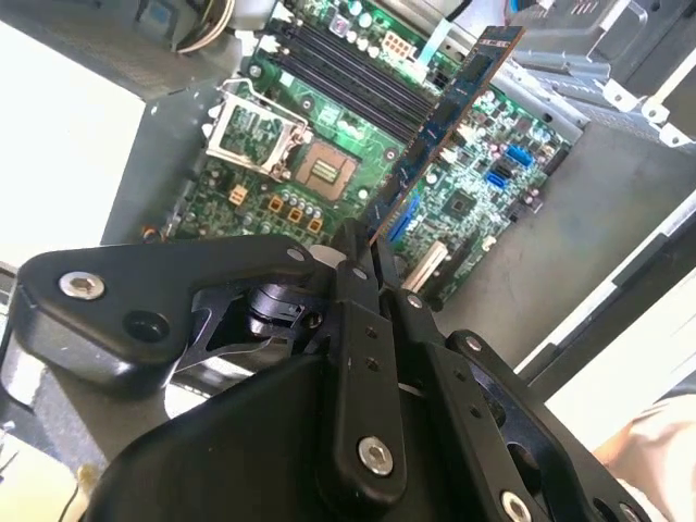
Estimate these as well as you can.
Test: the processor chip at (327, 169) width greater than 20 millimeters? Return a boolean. true
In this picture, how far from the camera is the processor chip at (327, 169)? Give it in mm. 346
